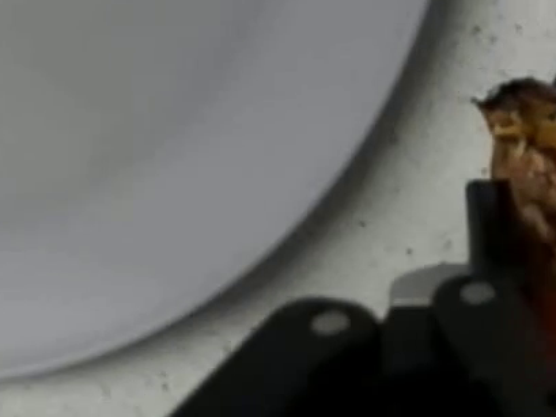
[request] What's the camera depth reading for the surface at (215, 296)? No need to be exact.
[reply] 23 cm
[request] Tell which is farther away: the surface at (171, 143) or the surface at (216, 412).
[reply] the surface at (171, 143)
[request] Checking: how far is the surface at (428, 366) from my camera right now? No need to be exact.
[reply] 12 cm
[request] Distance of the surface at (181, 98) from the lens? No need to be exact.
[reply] 23 cm
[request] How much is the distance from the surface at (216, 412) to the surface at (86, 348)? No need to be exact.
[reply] 14 cm
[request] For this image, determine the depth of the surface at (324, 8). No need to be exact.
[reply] 21 cm
